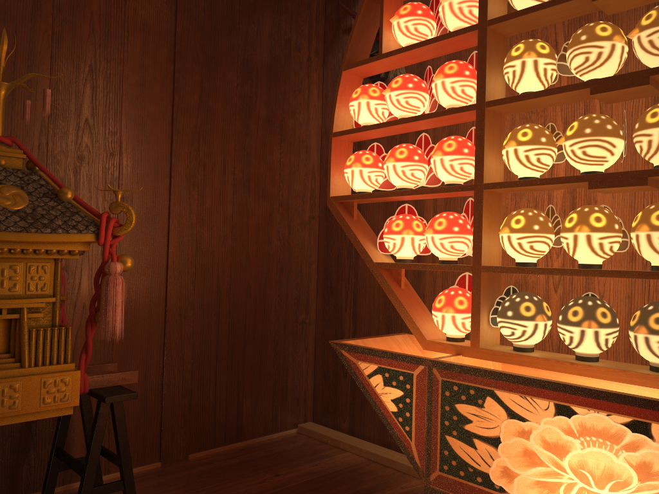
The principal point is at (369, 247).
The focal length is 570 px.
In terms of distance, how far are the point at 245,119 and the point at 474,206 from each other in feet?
4.82

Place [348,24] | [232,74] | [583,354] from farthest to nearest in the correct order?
[348,24] → [232,74] → [583,354]

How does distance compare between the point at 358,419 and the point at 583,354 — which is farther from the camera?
the point at 358,419

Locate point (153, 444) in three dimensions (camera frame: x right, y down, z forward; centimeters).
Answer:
(-88, 80, 232)

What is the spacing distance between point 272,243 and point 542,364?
165cm

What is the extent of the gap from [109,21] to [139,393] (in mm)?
1460

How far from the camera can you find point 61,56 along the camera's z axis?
207cm

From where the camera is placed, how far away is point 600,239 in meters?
1.30

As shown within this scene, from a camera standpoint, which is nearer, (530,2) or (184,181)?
(530,2)

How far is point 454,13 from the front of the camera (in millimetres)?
1604

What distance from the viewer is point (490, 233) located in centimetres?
154

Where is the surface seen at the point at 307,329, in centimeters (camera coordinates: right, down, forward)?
(-31, 42, 290)

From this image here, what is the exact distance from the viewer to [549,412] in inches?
48.6

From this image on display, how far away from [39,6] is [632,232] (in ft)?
6.81

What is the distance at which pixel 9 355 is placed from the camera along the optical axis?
1.57m

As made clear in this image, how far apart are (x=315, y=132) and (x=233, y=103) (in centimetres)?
49

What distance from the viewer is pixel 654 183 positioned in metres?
1.26

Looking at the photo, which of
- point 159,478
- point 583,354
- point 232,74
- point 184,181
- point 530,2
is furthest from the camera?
point 232,74

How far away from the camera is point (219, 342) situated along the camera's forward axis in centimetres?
254

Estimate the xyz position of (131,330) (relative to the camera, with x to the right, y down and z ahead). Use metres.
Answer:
(-0.94, 0.33, 2.26)

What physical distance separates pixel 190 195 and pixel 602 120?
1708 millimetres

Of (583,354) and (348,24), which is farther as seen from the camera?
(348,24)

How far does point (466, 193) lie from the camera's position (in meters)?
1.60
